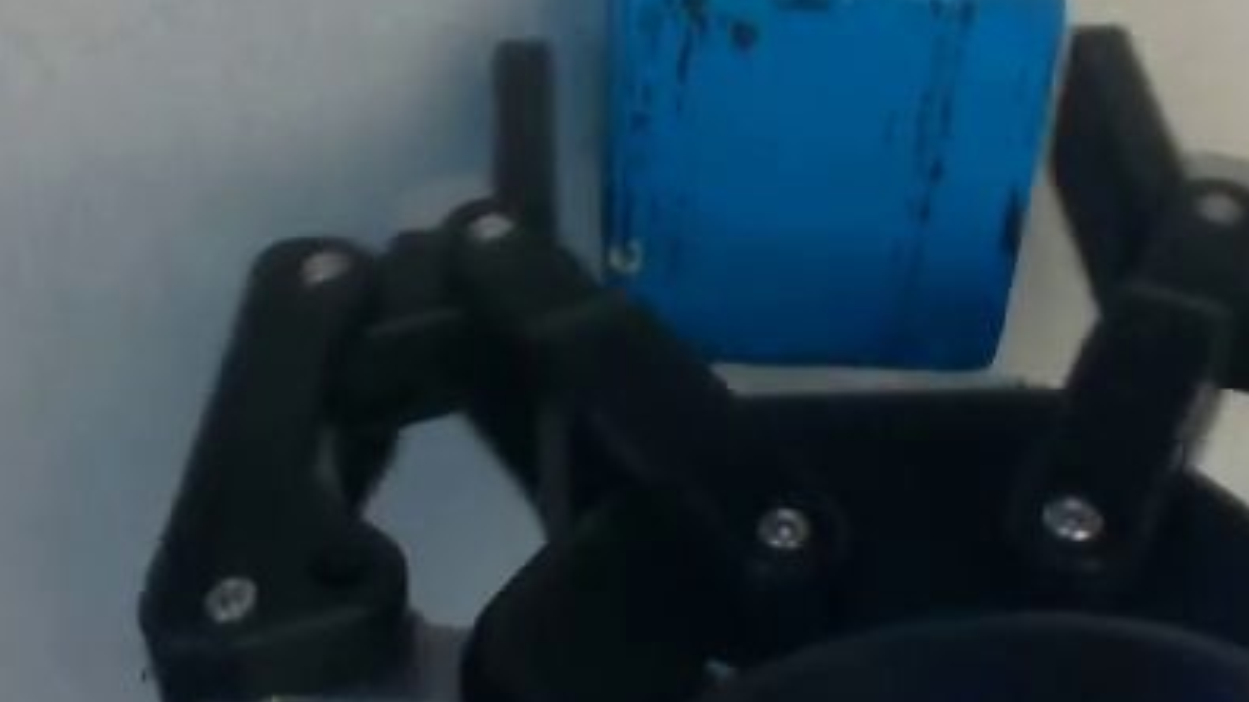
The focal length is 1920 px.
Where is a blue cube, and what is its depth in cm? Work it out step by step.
Pixel: (833, 102)
Edges: (604, 98), (1050, 112)
Span in the image = √((1050 − 604)² + (112 − 98)²) = 446 px
Physical span ≈ 5.0 cm
Distance from the camera = focal length × physical span / span in the image = 1920 × 5.0 / 446 = 21.5 cm
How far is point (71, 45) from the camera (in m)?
0.266
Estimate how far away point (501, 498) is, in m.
0.309
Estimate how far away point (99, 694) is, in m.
0.333
